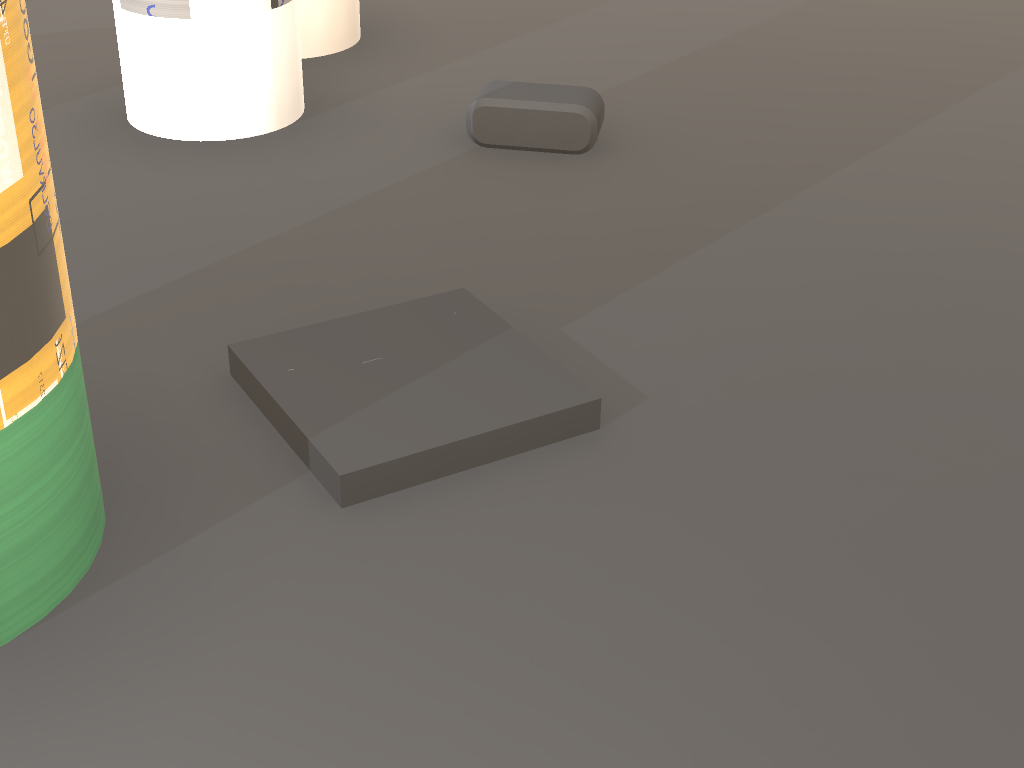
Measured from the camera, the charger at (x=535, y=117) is 44.8 cm away.
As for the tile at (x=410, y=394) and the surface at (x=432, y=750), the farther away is the tile at (x=410, y=394).
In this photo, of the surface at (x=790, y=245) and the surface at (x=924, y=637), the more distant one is the surface at (x=790, y=245).
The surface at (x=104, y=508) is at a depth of 28.0 cm.
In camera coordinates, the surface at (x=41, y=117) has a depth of 23.5 cm.
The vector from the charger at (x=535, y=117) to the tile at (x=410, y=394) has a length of 17.0 cm.
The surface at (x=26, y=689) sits 23.5 cm from the camera.
